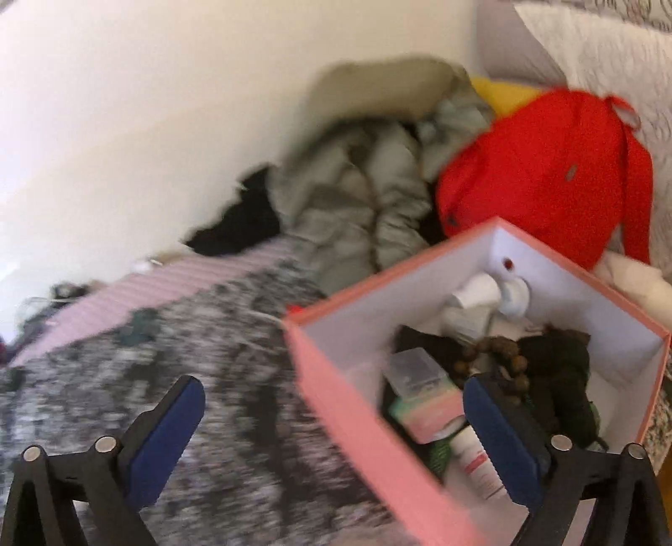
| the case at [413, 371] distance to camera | 12.3 in |
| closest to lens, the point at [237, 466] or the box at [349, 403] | the box at [349, 403] |
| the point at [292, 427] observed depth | 11.4 in |
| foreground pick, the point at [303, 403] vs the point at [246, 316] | the point at [303, 403] |
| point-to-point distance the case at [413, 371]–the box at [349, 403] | 5.5 in |
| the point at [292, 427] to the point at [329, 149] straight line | 14.9 in |
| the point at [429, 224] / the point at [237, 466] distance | 18.7 in |
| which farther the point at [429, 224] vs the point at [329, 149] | the point at [429, 224] |
